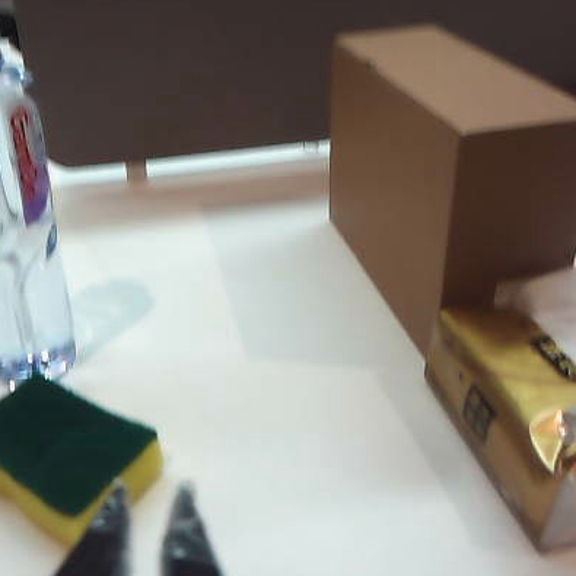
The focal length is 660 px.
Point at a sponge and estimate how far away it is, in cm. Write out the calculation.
Pixel: (48, 449)
Edge pixels: (19, 506), (91, 402)
Apparent size = √((91 − 19)² + (506 − 402)²) = 126 px
Real size ≈ 6.9 cm
Depth = focal length × real size / apparent size = 660 × 6.9 / 126 = 36.1 cm
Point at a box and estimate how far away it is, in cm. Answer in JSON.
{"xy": [462, 162], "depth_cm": 38.4}
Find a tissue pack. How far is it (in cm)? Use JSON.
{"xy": [563, 457], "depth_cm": 32.4}
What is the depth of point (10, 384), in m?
0.461
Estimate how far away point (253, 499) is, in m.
0.374
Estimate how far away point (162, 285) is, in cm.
57.0
